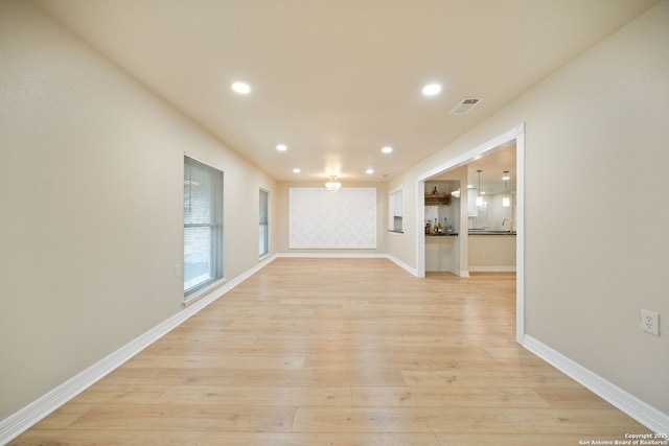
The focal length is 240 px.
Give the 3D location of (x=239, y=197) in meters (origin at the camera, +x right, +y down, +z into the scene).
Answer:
(-1.88, -0.50, 4.85)

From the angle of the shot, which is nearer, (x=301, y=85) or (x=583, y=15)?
(x=583, y=15)

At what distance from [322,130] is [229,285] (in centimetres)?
310

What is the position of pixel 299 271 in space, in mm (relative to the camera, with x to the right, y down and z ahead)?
(-861, 1182, 5988)

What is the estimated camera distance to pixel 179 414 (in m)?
1.52

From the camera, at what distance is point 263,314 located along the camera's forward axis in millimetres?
3162

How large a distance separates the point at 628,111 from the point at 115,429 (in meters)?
3.66

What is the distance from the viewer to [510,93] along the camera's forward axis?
2.38 metres

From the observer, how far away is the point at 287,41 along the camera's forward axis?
1706 mm

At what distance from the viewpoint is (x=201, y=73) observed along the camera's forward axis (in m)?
2.10

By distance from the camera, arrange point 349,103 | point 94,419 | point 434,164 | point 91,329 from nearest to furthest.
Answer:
point 94,419, point 91,329, point 349,103, point 434,164

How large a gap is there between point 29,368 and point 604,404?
3570 millimetres

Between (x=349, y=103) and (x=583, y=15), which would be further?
(x=349, y=103)

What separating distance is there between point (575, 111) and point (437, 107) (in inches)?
46.2

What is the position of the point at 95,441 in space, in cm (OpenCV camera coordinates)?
(-130, 119, 133)

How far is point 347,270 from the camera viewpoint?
614cm

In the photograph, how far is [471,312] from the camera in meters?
3.27

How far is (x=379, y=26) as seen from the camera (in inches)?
61.9

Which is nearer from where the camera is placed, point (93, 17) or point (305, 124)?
point (93, 17)

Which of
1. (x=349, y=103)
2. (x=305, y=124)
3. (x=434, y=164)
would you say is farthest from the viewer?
(x=434, y=164)

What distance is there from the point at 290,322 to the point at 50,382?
1.89 m

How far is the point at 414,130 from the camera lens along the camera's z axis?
136 inches

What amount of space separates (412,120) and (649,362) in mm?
2838
